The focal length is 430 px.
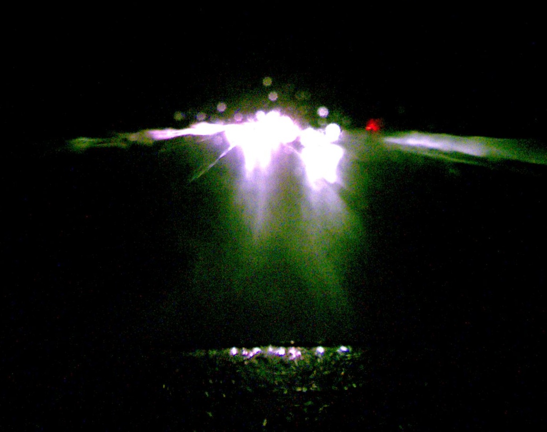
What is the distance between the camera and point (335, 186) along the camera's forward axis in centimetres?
1095

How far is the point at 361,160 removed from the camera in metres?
17.3

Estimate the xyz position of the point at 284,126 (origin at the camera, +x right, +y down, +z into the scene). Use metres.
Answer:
(1.93, -15.34, 74.16)

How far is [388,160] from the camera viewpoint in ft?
56.4

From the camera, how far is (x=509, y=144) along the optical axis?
12567 millimetres

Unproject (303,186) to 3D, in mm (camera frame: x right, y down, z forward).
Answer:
(759, -737, 10997)

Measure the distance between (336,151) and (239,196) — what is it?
13.6 metres

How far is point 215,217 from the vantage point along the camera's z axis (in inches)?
306

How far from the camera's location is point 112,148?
26438 millimetres

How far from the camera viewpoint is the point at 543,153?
11.1 m

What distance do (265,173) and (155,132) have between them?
2510cm

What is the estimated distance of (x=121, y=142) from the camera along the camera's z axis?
2760 centimetres

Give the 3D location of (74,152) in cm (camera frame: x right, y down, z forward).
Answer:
(-980, -301, 2044)

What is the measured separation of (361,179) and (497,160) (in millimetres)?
4560

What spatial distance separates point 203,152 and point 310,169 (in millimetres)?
10891

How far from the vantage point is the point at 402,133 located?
2167 centimetres

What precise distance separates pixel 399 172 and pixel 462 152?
3.60 metres
